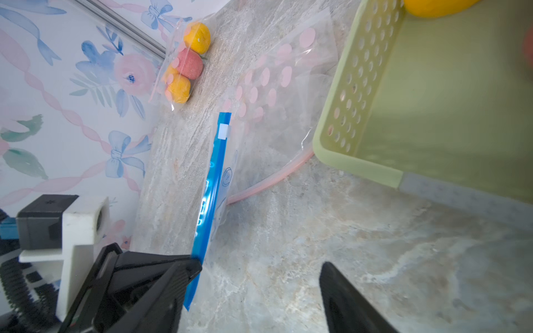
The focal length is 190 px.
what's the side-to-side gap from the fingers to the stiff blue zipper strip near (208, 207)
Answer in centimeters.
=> left 5
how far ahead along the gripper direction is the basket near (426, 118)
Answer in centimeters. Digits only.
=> 12
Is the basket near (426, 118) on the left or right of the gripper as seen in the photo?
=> right
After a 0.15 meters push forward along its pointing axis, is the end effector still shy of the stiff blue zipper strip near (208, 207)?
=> Nope.
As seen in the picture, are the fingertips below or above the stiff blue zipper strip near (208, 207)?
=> Below.
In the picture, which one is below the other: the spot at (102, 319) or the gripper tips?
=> The spot at (102, 319).
